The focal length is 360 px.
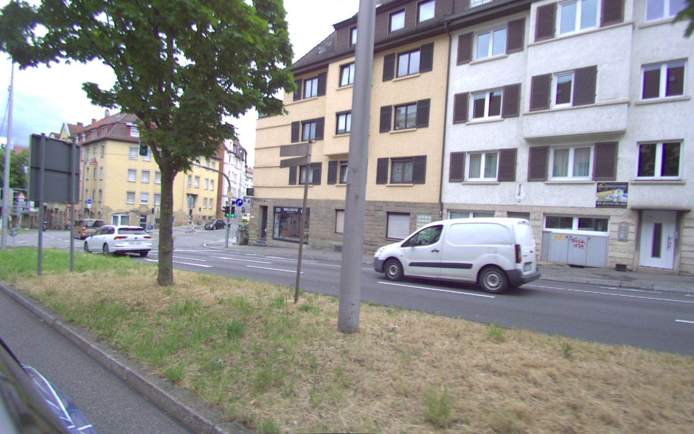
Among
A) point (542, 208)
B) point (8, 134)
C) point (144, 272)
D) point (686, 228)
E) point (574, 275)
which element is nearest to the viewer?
point (574, 275)

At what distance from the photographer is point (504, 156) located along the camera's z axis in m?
16.9

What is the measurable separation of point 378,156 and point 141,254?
13464mm

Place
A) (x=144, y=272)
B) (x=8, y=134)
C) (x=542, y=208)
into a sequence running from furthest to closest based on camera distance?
(x=8, y=134)
(x=542, y=208)
(x=144, y=272)

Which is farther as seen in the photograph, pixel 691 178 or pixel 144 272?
pixel 691 178

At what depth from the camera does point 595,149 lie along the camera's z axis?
582 inches

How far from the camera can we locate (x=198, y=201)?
2371 inches

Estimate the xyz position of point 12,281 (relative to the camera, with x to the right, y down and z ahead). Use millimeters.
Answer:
(-7599, 1482, 8334)

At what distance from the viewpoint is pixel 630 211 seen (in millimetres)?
13862

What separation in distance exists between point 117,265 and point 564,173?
1762 centimetres

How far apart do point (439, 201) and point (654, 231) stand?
8628mm

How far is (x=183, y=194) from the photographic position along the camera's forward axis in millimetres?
56137

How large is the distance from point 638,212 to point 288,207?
1977 cm

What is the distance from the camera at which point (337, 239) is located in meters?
23.2

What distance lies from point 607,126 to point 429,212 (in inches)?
325

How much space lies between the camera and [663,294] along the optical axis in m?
9.25

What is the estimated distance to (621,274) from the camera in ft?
41.6

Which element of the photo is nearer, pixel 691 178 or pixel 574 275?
pixel 574 275

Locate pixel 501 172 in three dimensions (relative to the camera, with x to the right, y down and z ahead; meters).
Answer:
(7.48, -1.98, 16.91)

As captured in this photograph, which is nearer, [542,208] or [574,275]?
[574,275]

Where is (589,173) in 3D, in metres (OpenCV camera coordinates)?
(10.40, -1.73, 15.12)

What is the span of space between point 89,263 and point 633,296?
15.4m

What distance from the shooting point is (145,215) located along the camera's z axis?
54.1 meters
